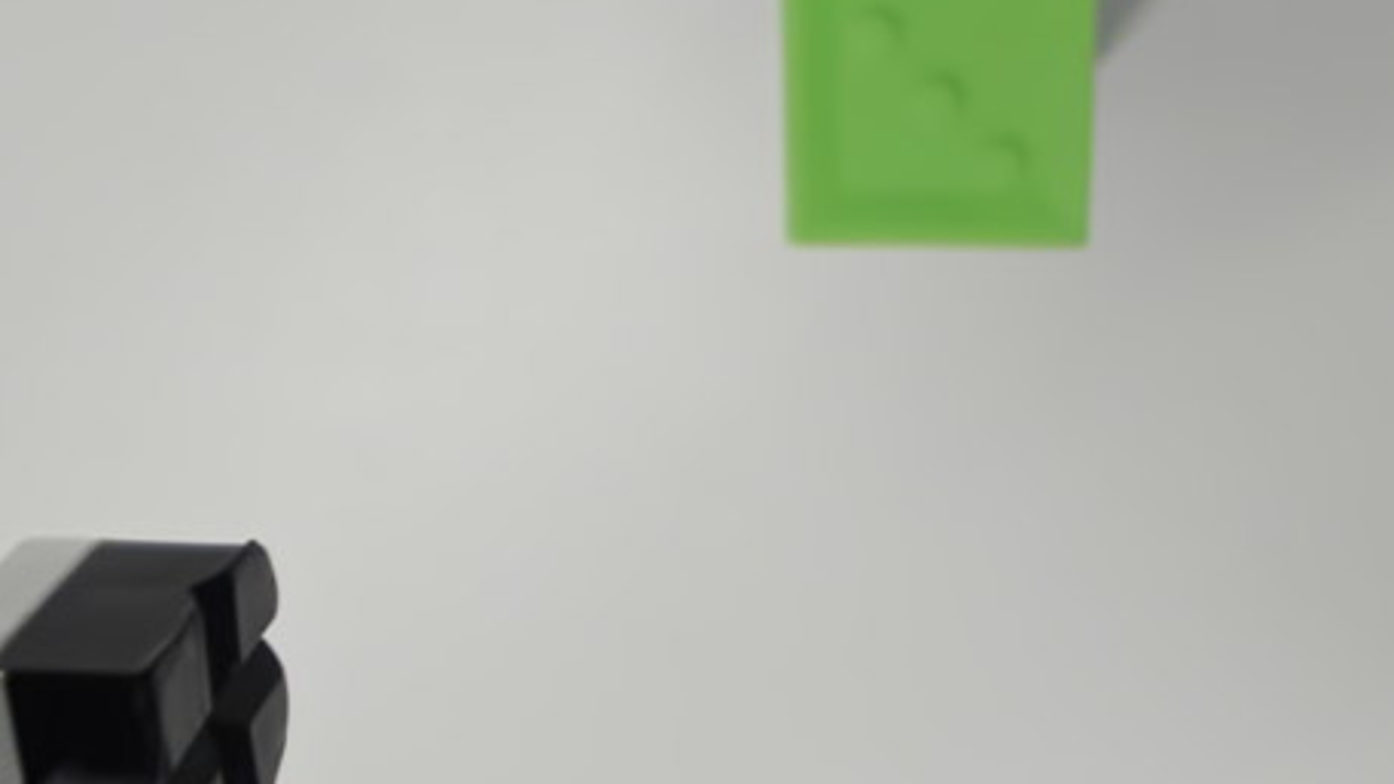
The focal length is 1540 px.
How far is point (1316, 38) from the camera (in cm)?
36.9
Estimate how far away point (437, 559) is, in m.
0.414
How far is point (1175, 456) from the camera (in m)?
0.402
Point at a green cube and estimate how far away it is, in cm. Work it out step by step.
Location: (937, 19)
Opposite edges: (788, 74), (1090, 74)
Apparent size = 1090 - 788 = 302 px
Real size ~ 5.2 cm
Distance = focal length * real size / apparent size = 1540 * 5.2 / 302 = 26.5 cm
